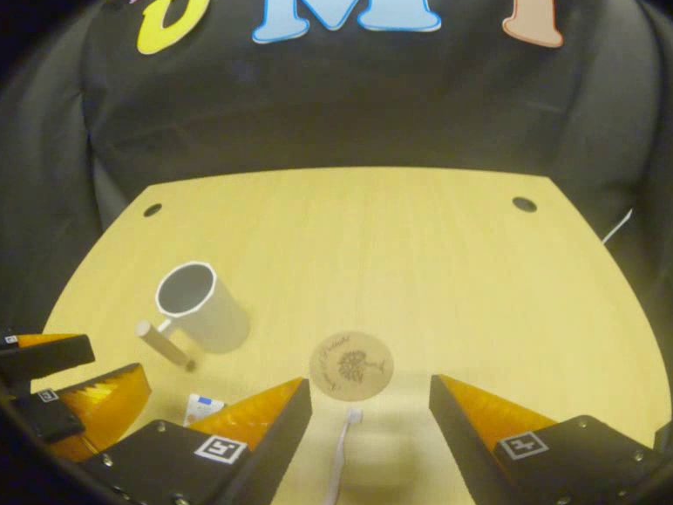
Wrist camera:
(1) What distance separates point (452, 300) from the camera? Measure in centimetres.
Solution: The depth is 33.8cm.
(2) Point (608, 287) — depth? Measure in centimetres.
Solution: Around 28.6cm.
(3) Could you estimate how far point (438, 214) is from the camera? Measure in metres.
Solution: Its depth is about 0.485m.
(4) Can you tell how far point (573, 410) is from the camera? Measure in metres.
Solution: Maybe 0.182m.
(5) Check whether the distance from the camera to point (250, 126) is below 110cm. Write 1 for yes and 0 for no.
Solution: 1
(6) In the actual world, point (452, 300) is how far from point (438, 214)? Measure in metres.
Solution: Estimated: 0.210m.
